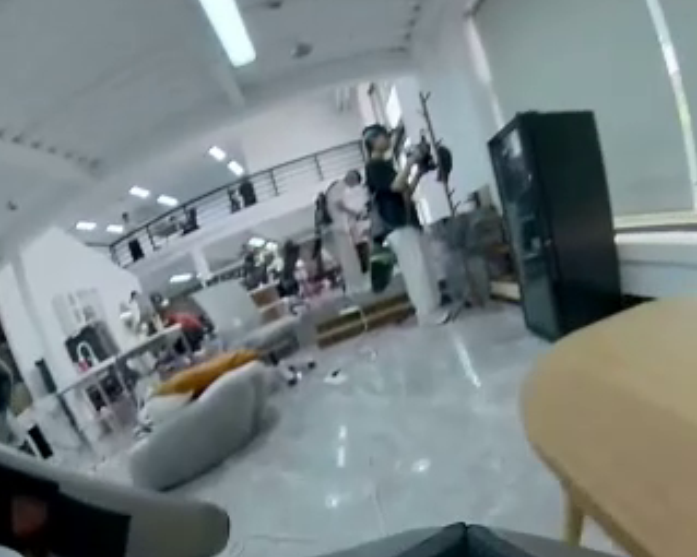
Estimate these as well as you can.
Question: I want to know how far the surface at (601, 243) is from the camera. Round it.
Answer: 120 cm

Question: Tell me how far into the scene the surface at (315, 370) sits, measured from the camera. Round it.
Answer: 248 cm

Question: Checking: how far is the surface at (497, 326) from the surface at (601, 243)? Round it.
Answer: 89 cm

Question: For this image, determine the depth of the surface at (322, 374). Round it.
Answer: 231 cm

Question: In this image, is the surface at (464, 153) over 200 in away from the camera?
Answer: No

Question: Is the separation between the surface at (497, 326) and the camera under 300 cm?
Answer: Yes

